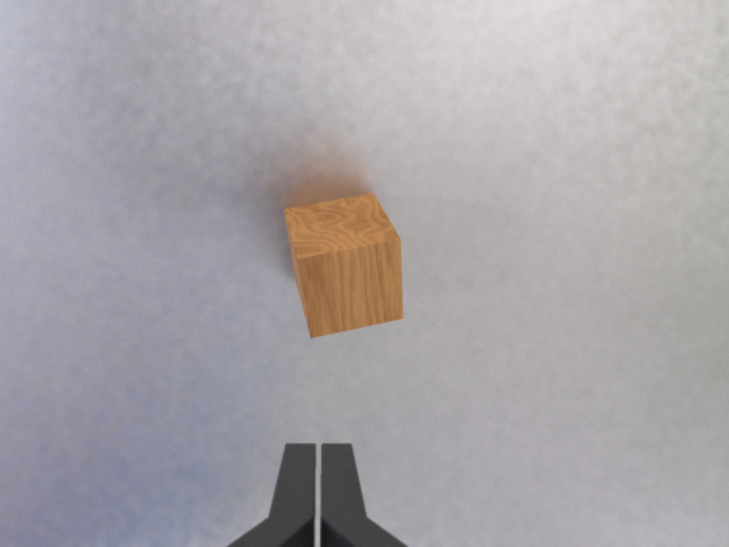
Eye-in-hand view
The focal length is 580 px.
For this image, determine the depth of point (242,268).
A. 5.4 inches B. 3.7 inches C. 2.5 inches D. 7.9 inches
D
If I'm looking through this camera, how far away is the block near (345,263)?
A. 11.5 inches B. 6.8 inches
B
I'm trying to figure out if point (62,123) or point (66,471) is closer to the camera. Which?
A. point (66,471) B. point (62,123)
B
